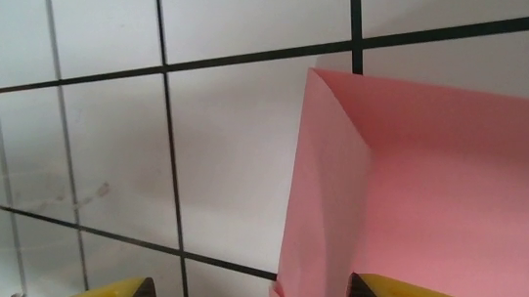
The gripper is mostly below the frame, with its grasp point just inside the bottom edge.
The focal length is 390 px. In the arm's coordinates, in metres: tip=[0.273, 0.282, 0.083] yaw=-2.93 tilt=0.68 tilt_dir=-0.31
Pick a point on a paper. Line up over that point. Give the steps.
Paper: at (423, 183)
Where the gripper would land: (355, 217)
Gap right in the image ~ 0.024 m
Gap up in the image ~ 0.016 m
Image right, in the arm's axes = (cos(yaw), sin(yaw)) = (cos(-2.93), sin(-2.93)) = (-0.978, -0.210)
Image up, in the arm's axes = (-sin(yaw), cos(yaw)) = (0.210, -0.978)
Move = gap right * image right + gap up * image up = 0.024 * (-0.978, -0.210) + 0.016 * (0.210, -0.978) = (-0.020, -0.021) m
Target = tip + move = (0.273, 0.282) + (-0.020, -0.021) = (0.253, 0.261) m
Distance to move = sqrt((-0.020)**2 + (-0.021)**2) = 0.029 m
Already lined up (within 0.02 m)? 0.029 >= 0.02, so no
